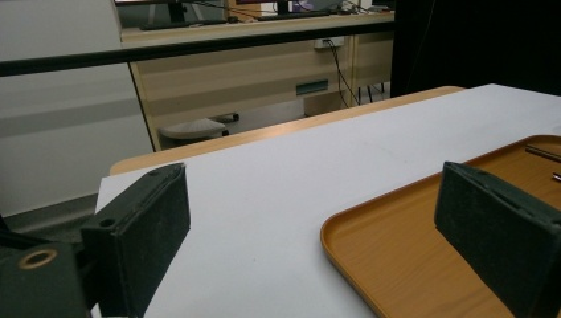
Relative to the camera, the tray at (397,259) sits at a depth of 22.7 centimetres.
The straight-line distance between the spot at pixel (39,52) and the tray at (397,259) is 140.1 centimetres.
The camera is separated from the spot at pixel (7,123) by 108.5 centimetres.
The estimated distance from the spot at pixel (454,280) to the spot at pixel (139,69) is 133.2 centimetres.
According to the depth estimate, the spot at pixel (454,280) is 20.6 centimetres from the camera.
